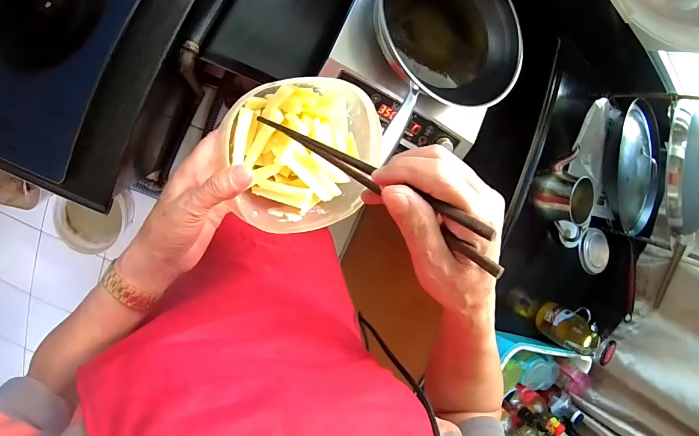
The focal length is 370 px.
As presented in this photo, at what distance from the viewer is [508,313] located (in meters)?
0.94

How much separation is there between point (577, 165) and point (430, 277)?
792 millimetres

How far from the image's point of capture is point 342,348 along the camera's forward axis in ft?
1.07

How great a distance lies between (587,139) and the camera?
30.65 inches

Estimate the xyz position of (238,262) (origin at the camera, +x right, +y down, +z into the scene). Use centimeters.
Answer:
(-12.6, 5.2, 40.8)

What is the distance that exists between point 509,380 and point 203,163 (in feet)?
2.57

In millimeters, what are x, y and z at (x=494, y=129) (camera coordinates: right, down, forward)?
(402, -238, 945)

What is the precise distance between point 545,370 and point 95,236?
1.50m

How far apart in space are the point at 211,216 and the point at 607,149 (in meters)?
0.93

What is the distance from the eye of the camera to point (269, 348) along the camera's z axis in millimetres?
284

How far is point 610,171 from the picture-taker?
789 mm

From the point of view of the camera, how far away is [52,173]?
40.8cm

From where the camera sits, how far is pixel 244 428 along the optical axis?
0.611 feet

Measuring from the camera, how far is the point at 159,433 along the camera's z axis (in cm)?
16.8

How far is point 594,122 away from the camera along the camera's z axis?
0.76 metres

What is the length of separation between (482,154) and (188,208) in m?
0.85

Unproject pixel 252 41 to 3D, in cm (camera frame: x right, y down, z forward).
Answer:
(-44.7, -85.1, 158.5)
